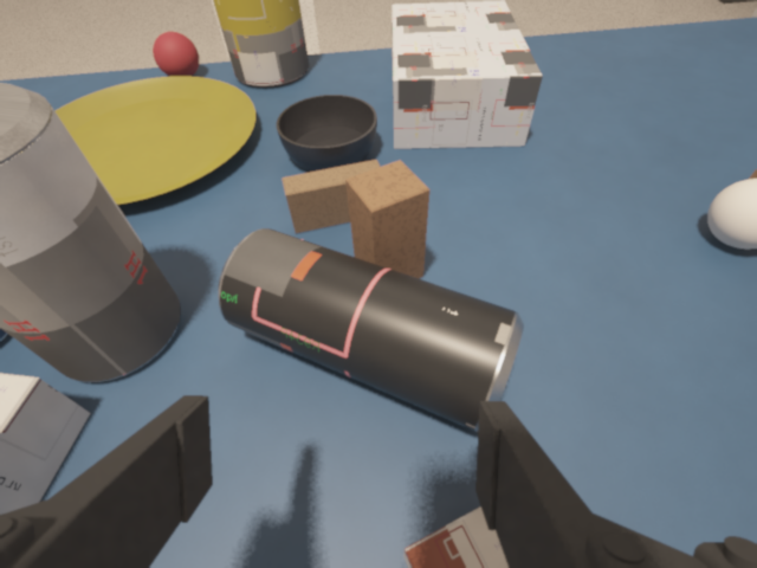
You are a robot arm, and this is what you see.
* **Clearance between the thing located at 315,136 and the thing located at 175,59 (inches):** 6.0
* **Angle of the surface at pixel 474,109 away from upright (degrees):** 0
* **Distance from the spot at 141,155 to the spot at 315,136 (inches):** 5.4
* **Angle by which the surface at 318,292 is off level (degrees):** 22
